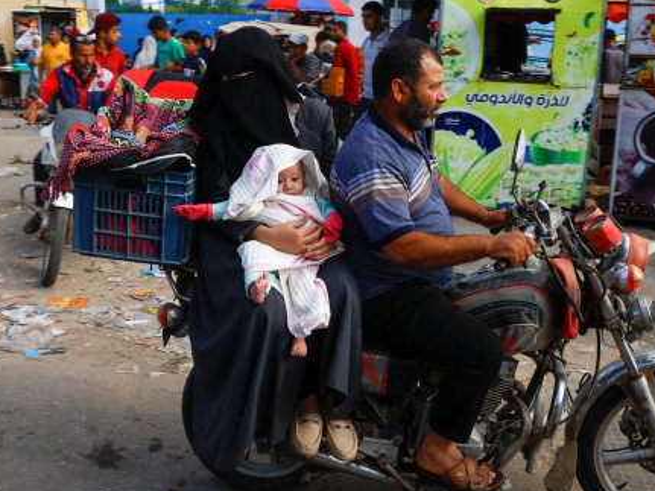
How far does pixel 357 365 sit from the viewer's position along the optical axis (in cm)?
274

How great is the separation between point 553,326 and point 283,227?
107 centimetres

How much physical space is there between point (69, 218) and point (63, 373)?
1746 mm

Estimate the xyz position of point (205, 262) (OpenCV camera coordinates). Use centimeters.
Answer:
(-46, 6, 289)

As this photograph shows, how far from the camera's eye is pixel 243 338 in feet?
8.86

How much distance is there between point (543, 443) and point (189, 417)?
1451 millimetres

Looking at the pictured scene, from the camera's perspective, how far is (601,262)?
105 inches

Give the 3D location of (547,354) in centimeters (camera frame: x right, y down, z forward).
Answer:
(84, 41, 281)

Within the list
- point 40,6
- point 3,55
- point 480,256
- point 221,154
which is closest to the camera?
point 480,256

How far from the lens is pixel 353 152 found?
2.69 meters

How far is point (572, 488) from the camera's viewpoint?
3.14 meters

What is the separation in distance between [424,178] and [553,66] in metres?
4.97

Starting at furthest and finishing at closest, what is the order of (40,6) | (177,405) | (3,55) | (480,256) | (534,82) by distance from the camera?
(40,6) > (3,55) > (534,82) > (177,405) > (480,256)

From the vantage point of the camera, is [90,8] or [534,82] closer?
[534,82]

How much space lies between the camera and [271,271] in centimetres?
270

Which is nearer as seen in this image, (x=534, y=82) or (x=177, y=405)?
(x=177, y=405)

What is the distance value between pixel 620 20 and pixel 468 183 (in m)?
8.93

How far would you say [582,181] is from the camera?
7.36 metres

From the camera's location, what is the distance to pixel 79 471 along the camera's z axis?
3401mm

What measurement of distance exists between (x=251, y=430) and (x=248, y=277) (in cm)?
55

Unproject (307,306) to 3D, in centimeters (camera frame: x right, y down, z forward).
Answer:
(-7, 21, 267)

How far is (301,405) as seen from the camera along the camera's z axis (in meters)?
2.86

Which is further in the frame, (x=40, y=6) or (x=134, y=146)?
(x=40, y=6)
